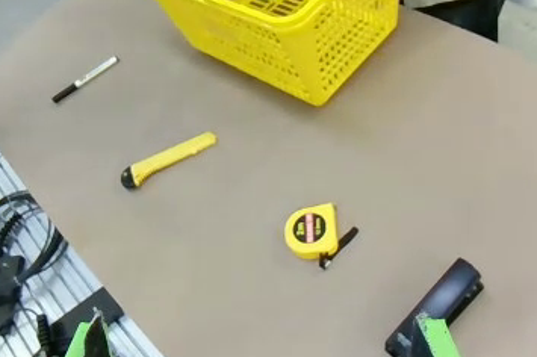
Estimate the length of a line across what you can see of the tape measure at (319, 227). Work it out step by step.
True size ~ 7.0 cm
Opposite edges: (296, 255), (337, 208)
Size in pixels = sqrt((337 - 296)**2 + (255 - 208)**2) = 62 px
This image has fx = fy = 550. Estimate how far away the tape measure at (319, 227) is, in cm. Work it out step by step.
Distance from the camera = focal length * true size / size in pixels = 550 * 7.0 / 62 = 62.1 cm
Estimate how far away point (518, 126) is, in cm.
62.4
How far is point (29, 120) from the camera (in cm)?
91.9
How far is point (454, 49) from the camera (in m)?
0.724
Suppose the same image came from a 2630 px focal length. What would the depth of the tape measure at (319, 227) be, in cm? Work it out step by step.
Distance from the camera = focal length * true size / size in pixels = 2630 * 7.0 / 62 = 296.9 cm
